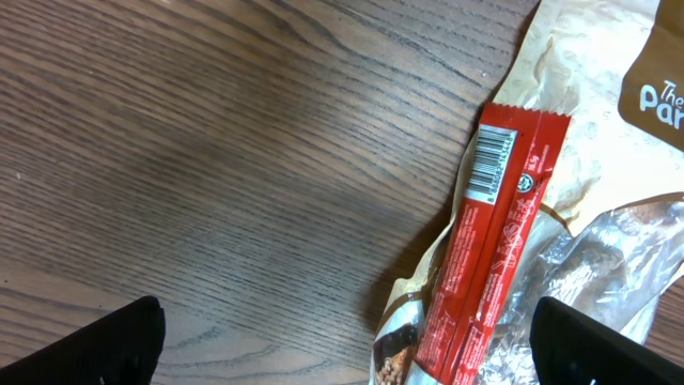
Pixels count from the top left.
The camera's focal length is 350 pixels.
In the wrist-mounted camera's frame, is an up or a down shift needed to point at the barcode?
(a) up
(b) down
a

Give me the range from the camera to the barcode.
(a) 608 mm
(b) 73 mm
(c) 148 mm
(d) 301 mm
c

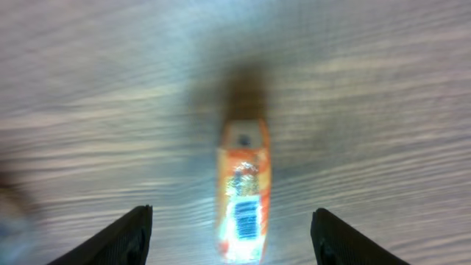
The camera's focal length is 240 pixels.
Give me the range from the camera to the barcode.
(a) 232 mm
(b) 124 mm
b

